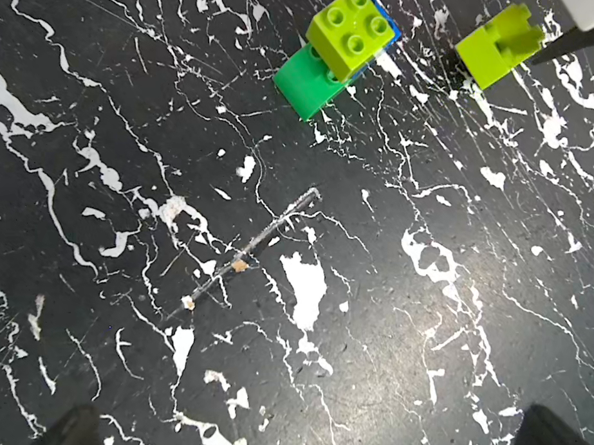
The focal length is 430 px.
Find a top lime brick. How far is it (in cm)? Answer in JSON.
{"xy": [349, 30], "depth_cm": 21.5}
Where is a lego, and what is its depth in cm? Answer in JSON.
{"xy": [503, 41], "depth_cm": 26.4}
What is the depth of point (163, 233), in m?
0.240
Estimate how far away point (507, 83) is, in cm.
29.9
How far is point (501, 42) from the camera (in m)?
0.265
